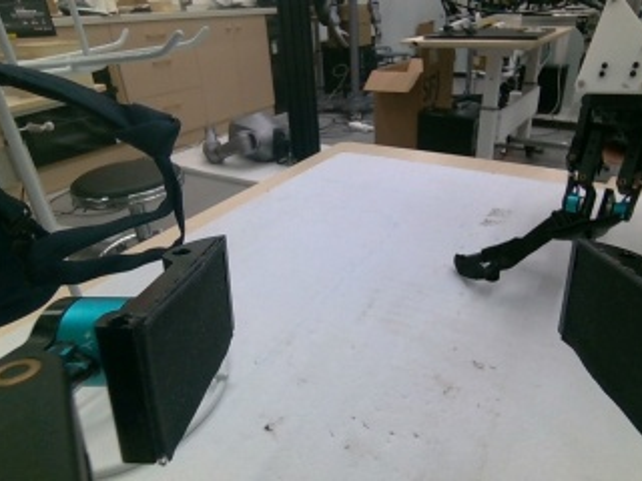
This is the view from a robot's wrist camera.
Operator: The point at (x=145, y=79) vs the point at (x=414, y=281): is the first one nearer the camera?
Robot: no
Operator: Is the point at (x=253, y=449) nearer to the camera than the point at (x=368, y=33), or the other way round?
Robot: point at (x=253, y=449)
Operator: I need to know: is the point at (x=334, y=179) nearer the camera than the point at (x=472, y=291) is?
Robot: no
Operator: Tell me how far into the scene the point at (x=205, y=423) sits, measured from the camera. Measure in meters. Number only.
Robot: 0.274
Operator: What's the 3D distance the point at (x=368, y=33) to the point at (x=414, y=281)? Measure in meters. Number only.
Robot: 3.741
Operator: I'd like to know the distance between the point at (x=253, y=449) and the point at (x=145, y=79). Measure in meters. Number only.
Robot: 2.924
